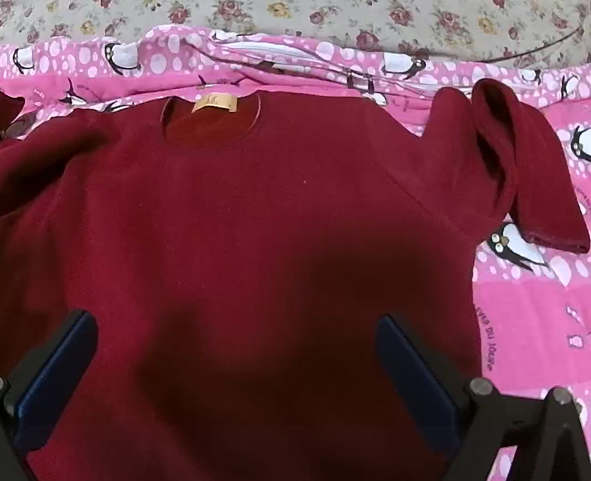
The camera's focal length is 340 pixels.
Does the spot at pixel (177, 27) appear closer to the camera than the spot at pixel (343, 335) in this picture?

no

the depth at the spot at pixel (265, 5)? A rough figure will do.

30 centimeters

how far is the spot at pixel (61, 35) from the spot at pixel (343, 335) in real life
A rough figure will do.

50 centimeters

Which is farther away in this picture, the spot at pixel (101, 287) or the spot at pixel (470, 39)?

the spot at pixel (470, 39)

